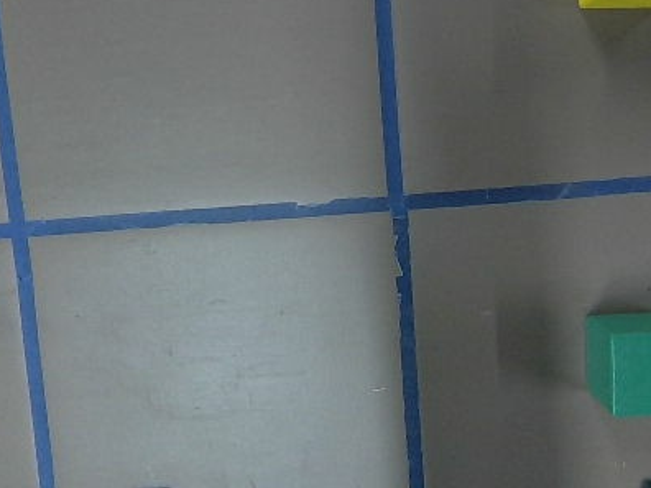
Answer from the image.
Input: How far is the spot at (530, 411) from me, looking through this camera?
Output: 491mm.
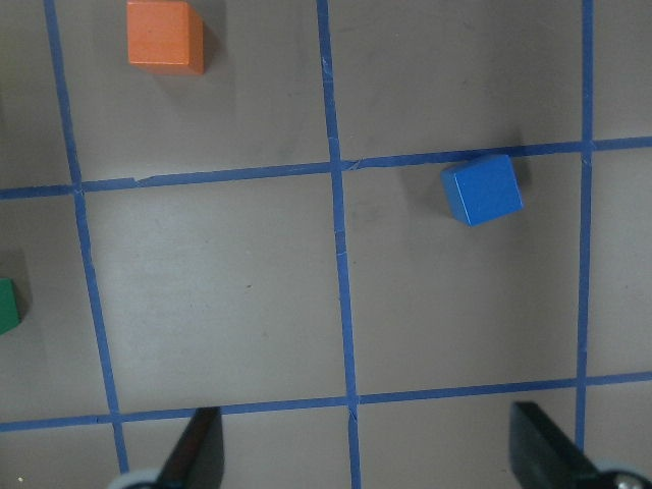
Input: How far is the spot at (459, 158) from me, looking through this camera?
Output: 449mm.
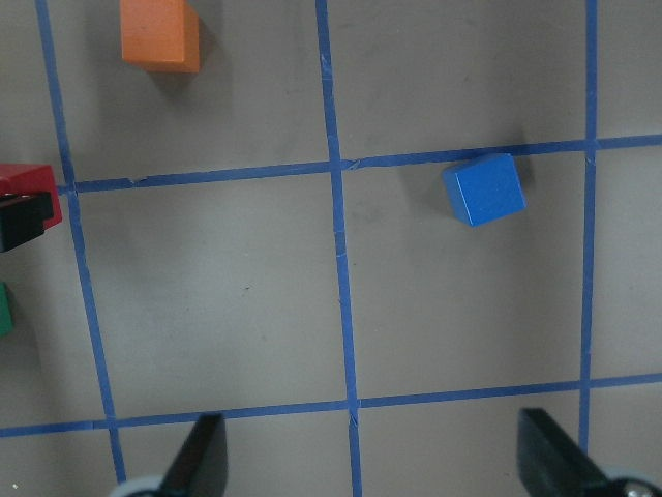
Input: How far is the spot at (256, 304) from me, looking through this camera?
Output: 470mm.
